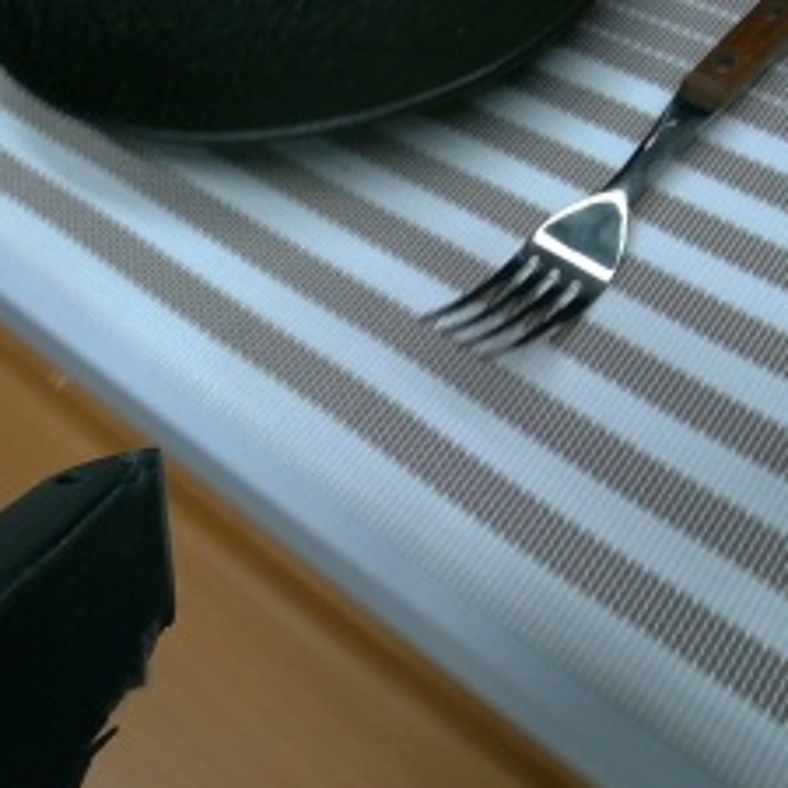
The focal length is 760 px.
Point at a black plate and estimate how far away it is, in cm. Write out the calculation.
Location: (194, 68)
Endpoints: (8, 70), (502, 70)
Size in pixels = 502 - 8 = 494 px
Physical size: about 13.8 cm
Distance from the camera = focal length * physical size / size in pixels = 760 * 13.8 / 494 = 21.2 cm
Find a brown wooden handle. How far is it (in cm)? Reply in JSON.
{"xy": [709, 85], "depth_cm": 20.0}
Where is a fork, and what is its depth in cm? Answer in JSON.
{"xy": [527, 306], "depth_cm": 18.6}
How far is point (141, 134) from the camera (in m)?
0.196
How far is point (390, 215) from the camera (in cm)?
20.4
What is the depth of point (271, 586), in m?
0.156
